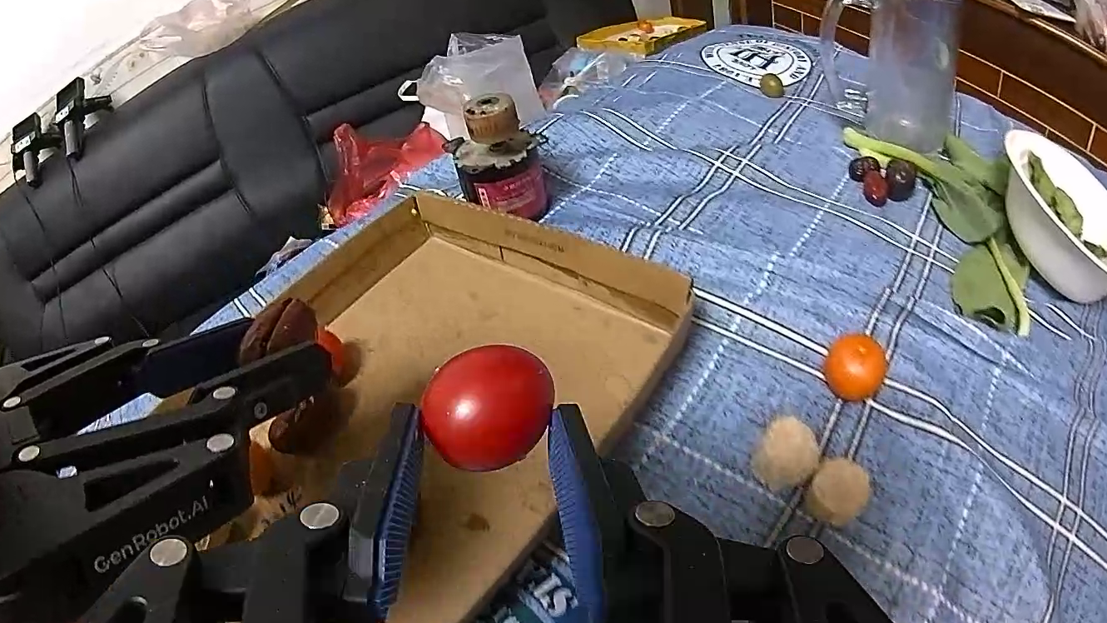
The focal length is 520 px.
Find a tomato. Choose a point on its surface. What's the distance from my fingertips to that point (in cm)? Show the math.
Where the fingertips would meet: pixel (486, 428), depth ≈ 12.9 cm
Tomato: pixel (484, 406), depth ≈ 11.0 cm
Ahead = object depth − fingertip depth = 11.0 − 12.9 = -1.9 cm
Right of the fingertips ≈ -0.1 cm
Down from the fingertips ≈ -1.1 cm
Straight-line distance = √(ahead² + right² + down²) = √((-1.9)² + (-0.1)² + (-1.1)²) = 2.2 cm
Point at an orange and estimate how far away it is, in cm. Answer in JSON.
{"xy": [854, 361], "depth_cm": 19.0}
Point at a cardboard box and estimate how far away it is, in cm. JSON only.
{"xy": [438, 278], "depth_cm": 33.0}
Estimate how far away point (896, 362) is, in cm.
19.5
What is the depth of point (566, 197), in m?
0.367
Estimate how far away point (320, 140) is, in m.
1.022
